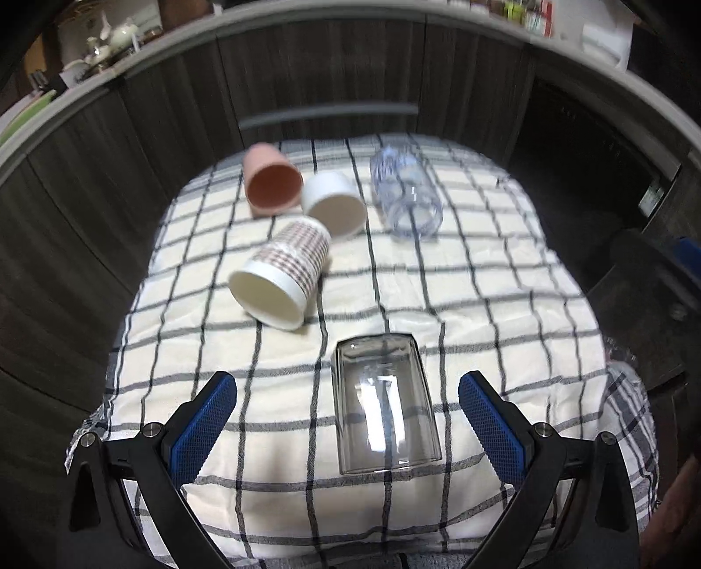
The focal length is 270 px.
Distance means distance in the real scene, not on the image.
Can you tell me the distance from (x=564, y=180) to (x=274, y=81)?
0.923 metres

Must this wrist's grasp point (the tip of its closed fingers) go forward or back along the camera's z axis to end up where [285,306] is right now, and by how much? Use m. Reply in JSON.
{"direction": "forward", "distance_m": 0.082}

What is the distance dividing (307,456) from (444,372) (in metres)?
0.134

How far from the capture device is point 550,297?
249mm

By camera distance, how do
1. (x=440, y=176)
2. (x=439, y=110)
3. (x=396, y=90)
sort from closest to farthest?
(x=440, y=176)
(x=396, y=90)
(x=439, y=110)

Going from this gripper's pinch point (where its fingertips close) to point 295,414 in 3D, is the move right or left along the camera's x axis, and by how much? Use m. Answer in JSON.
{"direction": "left", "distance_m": 0.042}

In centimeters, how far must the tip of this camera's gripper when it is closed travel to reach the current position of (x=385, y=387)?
9.4

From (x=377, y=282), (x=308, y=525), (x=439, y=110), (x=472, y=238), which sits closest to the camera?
(x=308, y=525)

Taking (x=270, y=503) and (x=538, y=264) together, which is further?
(x=538, y=264)

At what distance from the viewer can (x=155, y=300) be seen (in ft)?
0.868

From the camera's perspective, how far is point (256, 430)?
0.193m

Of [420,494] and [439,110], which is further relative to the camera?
[439,110]

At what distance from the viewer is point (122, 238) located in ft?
2.001

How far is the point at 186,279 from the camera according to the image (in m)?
0.279

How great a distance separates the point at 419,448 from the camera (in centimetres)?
18.3

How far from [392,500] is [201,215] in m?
0.413

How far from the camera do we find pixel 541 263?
27.7 cm

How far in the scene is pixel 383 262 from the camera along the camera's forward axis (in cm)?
28.3

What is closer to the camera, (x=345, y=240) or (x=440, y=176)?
(x=345, y=240)

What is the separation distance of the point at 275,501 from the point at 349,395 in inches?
4.32

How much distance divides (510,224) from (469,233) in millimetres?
78

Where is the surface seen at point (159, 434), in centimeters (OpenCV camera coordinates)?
(-5.8, 4.3, 6.0)

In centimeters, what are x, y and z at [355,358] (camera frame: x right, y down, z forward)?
(0.6, 5.2, 22.2)

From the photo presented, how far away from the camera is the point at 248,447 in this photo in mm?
185

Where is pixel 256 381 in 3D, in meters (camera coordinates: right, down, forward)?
(-0.079, 0.074, 0.216)

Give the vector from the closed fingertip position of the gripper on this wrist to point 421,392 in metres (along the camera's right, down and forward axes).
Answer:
(0.061, 0.044, 0.077)

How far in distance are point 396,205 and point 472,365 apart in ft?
0.579
